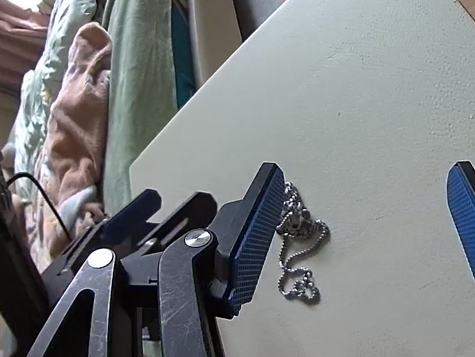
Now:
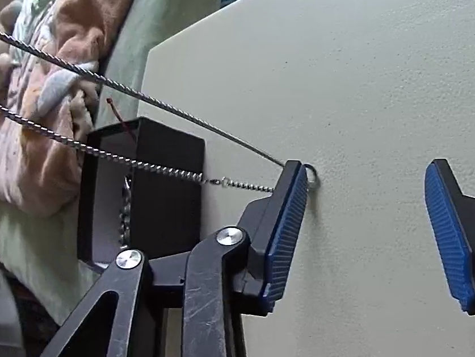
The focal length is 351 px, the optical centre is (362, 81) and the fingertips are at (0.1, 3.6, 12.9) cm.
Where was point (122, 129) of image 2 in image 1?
[126, 236]
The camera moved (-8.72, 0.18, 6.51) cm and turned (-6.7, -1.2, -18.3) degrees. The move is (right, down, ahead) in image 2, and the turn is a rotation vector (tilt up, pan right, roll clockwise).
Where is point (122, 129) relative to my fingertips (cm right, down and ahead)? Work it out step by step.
Same point in image 1: (126, 236)
Lens distortion: too large to triangulate
Estimated depth: about 21.4 cm
Right of the camera: about -17.9 cm
Down from the camera: about 3.6 cm
Offset = (right, down, depth) - fingertips = (-17.9, 3.6, 21.4) - (0.1, 3.6, 12.9) = (-18.0, 0.0, 8.5) cm
If I closed now, would that point be between the fingertips? no
